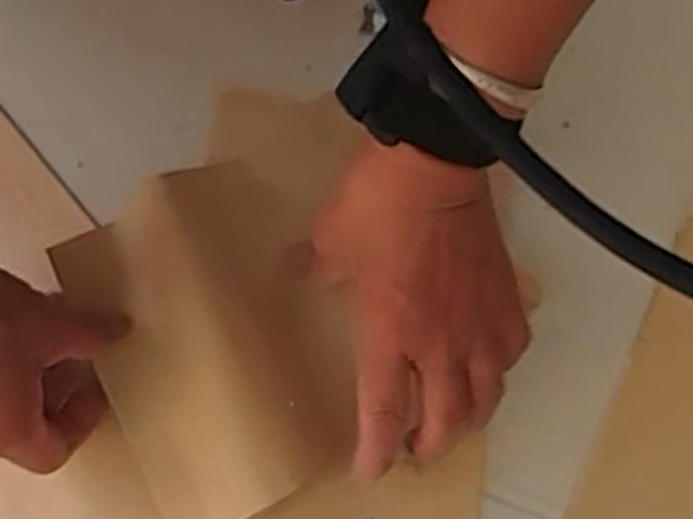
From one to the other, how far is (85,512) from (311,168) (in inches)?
8.06

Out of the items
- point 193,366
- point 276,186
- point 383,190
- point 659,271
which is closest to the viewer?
point 659,271

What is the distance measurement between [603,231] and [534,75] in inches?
8.60

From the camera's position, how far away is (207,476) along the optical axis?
43.5cm

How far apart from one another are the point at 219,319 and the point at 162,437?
6.2 centimetres

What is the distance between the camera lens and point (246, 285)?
0.466 m

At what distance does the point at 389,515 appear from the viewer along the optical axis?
1.471 ft

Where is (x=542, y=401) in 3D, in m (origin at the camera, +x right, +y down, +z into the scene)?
(0.095, 0.069, 0.458)

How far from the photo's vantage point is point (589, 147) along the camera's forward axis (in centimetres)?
50.1

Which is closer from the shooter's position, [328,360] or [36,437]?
[36,437]

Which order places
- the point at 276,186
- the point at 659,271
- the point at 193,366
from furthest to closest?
the point at 276,186
the point at 193,366
the point at 659,271

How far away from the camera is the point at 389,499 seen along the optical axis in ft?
1.475

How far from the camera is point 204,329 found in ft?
1.436

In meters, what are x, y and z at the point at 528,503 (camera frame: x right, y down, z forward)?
(0.087, 0.117, 0.453)

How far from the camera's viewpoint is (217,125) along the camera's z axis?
49.2cm

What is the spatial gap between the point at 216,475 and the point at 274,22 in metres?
0.244

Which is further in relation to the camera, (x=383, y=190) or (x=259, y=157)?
(x=259, y=157)

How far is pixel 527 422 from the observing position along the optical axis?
457mm

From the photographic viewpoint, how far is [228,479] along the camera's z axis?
432 mm

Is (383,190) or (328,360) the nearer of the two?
(383,190)

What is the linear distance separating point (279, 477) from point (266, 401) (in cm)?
3.5

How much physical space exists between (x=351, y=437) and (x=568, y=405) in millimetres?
107

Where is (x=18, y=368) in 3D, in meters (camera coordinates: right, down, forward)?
(-0.133, 0.044, 0.377)
